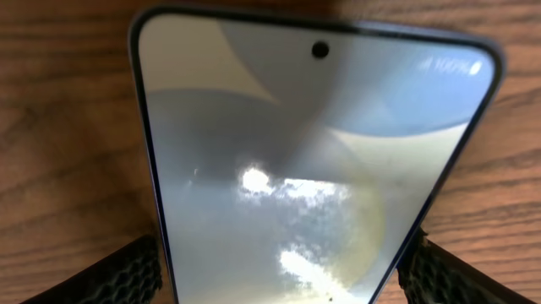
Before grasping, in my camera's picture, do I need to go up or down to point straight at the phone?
Up
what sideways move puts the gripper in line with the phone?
Right by 1.0 centimetres
